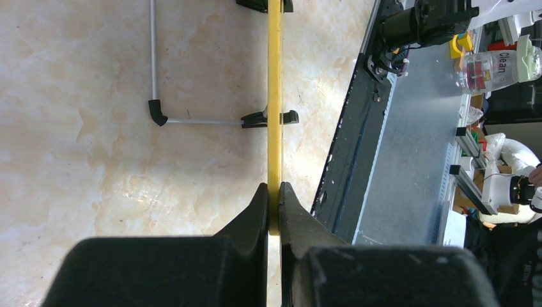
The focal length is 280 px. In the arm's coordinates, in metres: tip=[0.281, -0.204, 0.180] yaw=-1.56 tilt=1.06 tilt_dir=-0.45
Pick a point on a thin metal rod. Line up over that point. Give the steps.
Thin metal rod: at (153, 38)
Going straight down, the gripper lands at: (174, 176)
Error right in the image ≈ -0.025 m
Error up in the image ≈ 0.134 m
Image right, in the arm's axes = (cos(yaw), sin(yaw)) = (cos(-1.56), sin(-1.56)) = (0.011, -1.000)
Image up, in the arm's axes = (-sin(yaw), cos(yaw)) = (1.000, 0.011)
Move = error right × image right + error up × image up = -0.025 × (0.011, -1.000) + 0.134 × (1.000, 0.011) = (0.134, 0.026) m
Target = tip + move = (0.281, -0.204) + (0.134, 0.026) = (0.415, -0.178) m
Length of the move = √(0.134² + 0.026²) = 0.136 m
Lined up before the move (within 0.02 m)? 0.136 ≥ 0.02, so no
